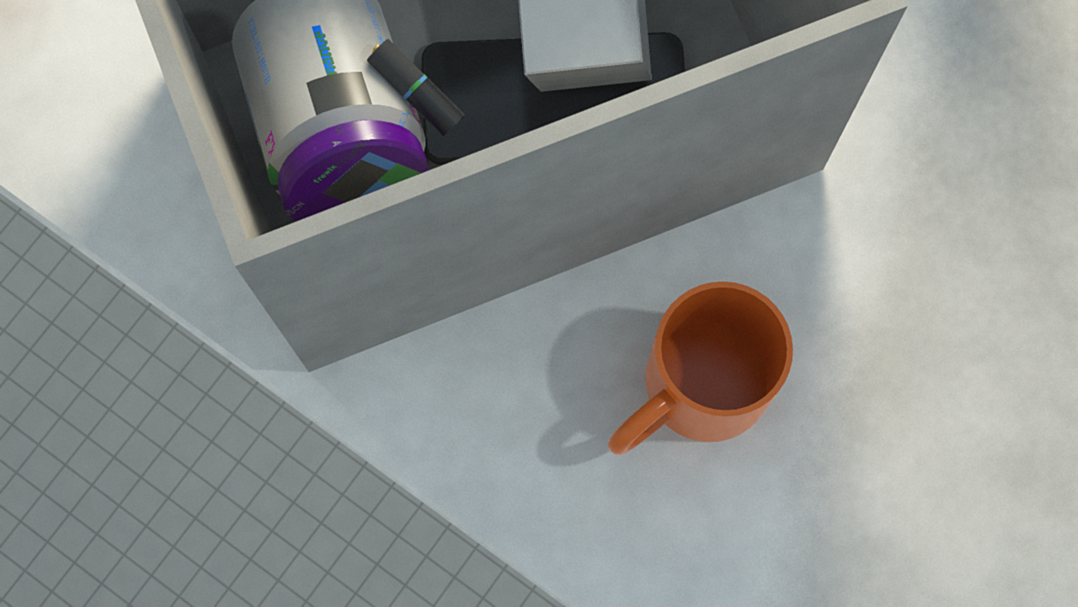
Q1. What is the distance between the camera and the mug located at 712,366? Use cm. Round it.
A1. 89

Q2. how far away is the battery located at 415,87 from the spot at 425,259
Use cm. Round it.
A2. 8

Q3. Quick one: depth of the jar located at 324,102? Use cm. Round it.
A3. 76

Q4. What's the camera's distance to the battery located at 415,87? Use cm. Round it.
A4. 77

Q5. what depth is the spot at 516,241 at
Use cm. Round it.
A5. 81

